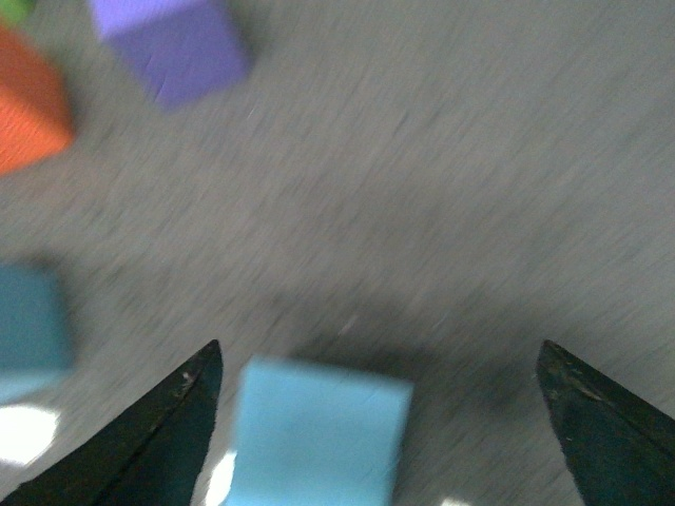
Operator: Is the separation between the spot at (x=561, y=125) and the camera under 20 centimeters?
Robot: No.
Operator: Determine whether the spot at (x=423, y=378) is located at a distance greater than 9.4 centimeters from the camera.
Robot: Yes.
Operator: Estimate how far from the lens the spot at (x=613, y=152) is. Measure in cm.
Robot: 23.6 centimeters.
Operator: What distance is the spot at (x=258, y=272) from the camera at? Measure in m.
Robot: 0.227 meters.
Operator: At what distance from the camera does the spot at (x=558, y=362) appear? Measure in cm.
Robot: 9.3 centimeters.
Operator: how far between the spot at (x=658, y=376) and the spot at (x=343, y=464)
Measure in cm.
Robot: 16.4 centimeters.
